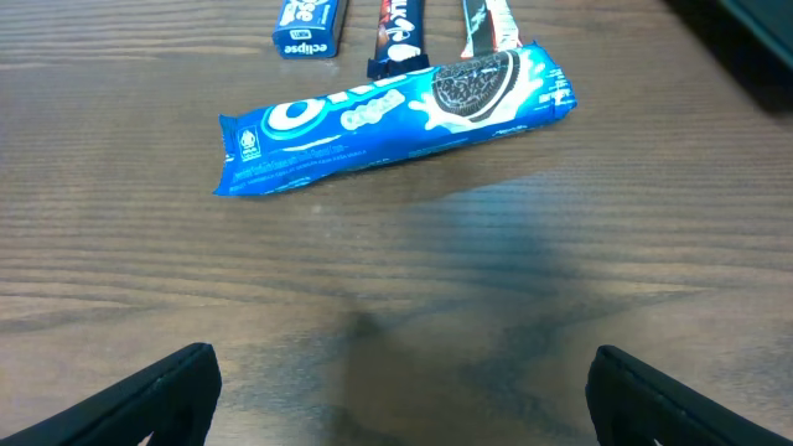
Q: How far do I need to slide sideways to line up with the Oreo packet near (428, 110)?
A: 14 millimetres to the right, more or less.
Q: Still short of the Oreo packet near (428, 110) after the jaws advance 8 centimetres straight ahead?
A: yes
